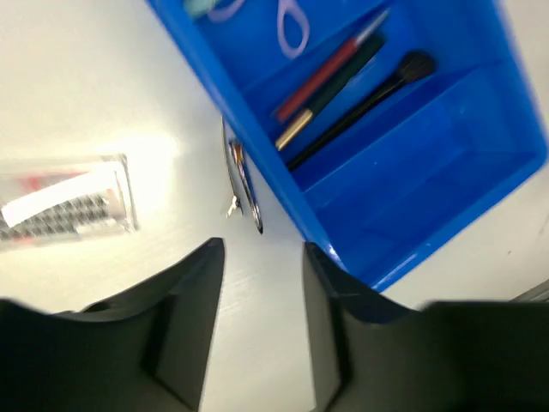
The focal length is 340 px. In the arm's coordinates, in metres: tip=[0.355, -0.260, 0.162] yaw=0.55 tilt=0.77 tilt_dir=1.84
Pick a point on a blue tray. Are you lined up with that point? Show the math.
Blue tray: at (444, 148)
Going straight down, the gripper lands at: (224, 203)
Offset right in the picture ≈ 0.215 m
Offset up in the picture ≈ 0.050 m
Picture right, in the arm's axes = (cos(yaw), sin(yaw)) = (cos(0.55), sin(0.55)) = (0.853, 0.523)
Picture up, in the arm's axes = (-sin(yaw), cos(yaw)) = (-0.523, 0.853)
Move = offset right × picture right + offset up × picture up = 0.215 × (0.853, 0.523) + 0.050 × (-0.523, 0.853) = (0.157, 0.155) m
Goal = tip + move = (0.355, -0.260) + (0.157, 0.155) = (0.512, -0.105) m
Length of the move = √(0.157² + 0.155²) = 0.221 m
Lined up (within 0.02 m)? 0.221 ≥ 0.02, so no
